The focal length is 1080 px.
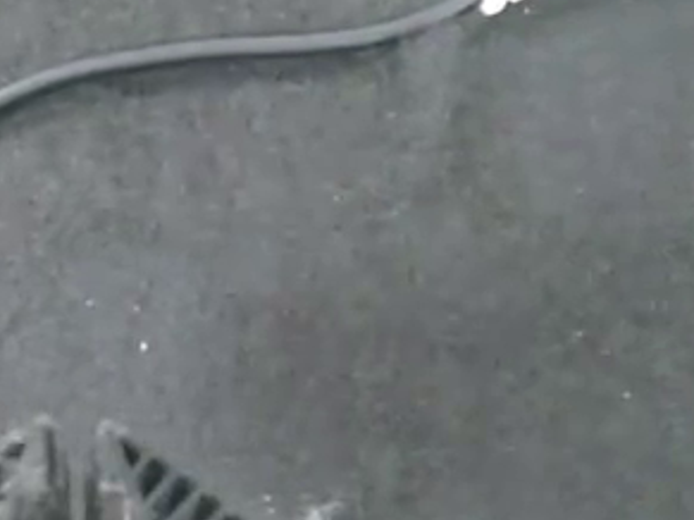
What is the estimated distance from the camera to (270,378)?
155mm

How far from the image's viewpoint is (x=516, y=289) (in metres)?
0.160

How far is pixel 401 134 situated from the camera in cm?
16.2

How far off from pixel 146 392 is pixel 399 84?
0.190 feet

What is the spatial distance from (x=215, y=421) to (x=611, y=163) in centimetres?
6.7

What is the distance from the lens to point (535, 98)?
6.46 inches

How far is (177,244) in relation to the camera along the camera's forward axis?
6.16 inches

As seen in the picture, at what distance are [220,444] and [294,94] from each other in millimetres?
52

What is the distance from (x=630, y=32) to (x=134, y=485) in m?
0.099

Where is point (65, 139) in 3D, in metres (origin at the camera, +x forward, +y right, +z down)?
(0.158, -0.041, -0.018)

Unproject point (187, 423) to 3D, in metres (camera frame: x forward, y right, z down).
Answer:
(0.153, -0.023, 0.023)

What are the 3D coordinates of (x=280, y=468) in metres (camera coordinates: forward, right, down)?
(0.153, -0.009, 0.030)

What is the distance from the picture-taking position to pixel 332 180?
6.29 inches

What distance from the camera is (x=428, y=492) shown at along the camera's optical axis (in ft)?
0.506

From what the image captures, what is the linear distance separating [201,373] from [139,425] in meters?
0.012

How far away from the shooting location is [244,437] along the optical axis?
153 mm

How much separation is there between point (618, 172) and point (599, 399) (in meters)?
0.032

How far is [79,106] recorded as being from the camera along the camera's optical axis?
0.158 meters
